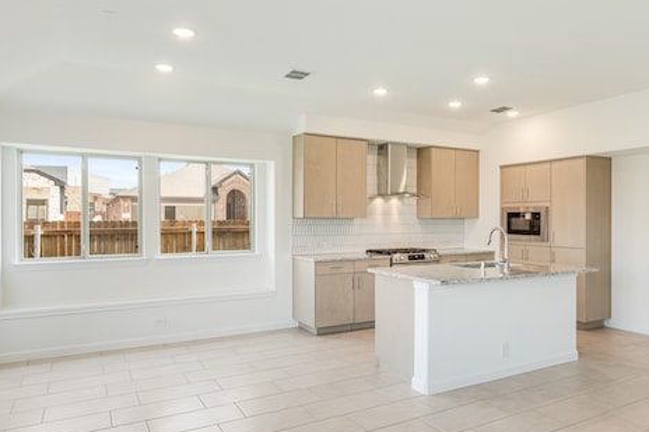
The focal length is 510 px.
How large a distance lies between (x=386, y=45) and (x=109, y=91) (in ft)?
8.65

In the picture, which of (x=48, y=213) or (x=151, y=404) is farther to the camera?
(x=48, y=213)

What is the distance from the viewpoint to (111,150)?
540 centimetres

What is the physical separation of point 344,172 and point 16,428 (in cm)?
410

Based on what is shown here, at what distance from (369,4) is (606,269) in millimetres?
4654

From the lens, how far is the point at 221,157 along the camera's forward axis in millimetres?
5908

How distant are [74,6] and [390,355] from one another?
3.43 meters

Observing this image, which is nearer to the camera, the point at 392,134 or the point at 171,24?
the point at 171,24

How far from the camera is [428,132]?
265 inches

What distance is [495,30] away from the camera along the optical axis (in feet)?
11.4

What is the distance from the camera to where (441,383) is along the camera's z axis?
12.7ft

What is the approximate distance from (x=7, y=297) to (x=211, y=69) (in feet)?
9.89

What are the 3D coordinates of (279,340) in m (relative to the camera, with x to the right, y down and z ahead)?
(-0.49, 1.37, 5.62)

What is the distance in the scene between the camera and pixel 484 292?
13.3 ft

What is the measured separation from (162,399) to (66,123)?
9.73 feet

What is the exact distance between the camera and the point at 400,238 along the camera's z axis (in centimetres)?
710

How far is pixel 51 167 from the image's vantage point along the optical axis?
17.8ft

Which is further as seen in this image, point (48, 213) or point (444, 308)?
point (48, 213)

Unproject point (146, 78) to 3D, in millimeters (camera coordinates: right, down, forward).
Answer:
(-1606, -1242, 4695)

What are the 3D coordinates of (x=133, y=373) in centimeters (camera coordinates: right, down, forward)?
(-164, 136, 449)

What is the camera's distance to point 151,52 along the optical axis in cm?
407

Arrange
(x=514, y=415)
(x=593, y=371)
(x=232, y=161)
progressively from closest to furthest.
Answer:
(x=514, y=415) → (x=593, y=371) → (x=232, y=161)

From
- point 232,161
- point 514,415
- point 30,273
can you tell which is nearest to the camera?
point 514,415
